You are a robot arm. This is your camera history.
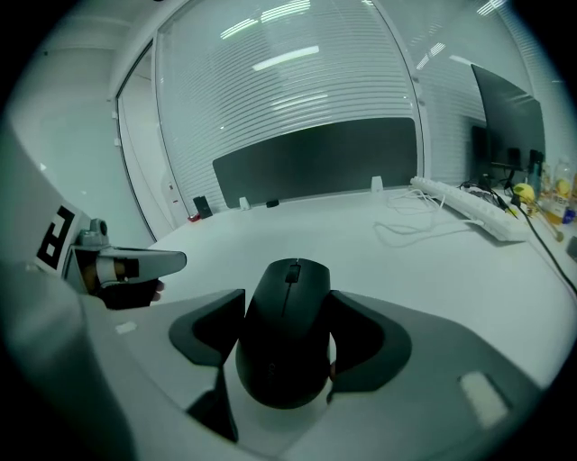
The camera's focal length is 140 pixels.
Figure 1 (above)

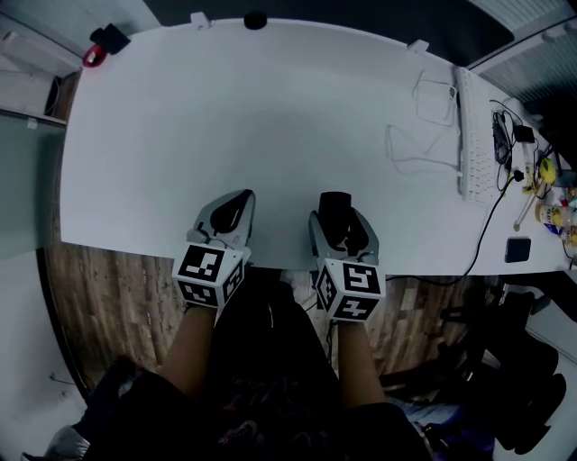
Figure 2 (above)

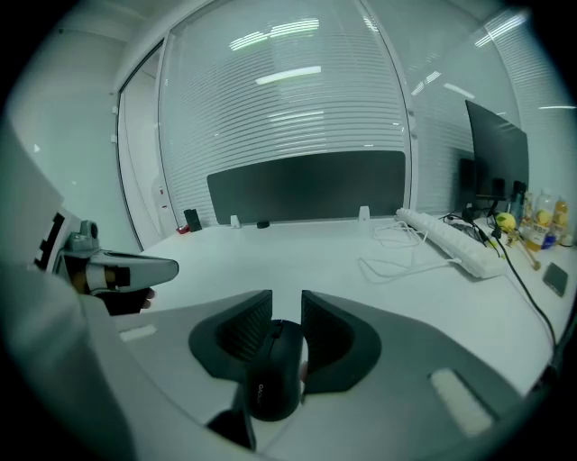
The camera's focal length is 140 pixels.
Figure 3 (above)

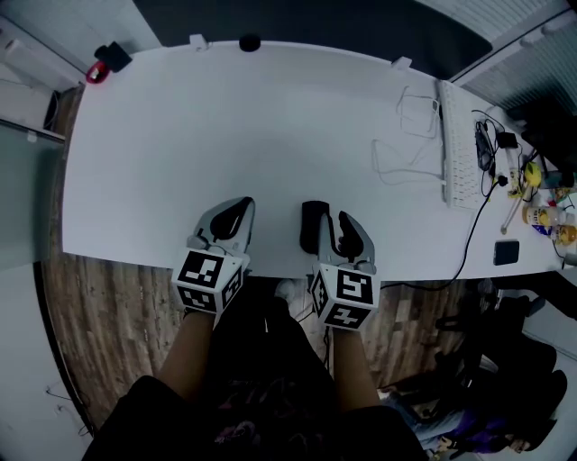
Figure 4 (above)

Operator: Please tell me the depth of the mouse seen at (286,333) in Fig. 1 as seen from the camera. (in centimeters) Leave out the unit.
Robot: 7.5
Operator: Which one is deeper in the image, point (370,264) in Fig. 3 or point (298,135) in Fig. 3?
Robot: point (298,135) in Fig. 3
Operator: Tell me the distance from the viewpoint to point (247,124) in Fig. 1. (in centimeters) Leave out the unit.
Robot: 45.4
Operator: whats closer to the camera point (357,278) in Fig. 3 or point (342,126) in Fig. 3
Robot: point (357,278) in Fig. 3
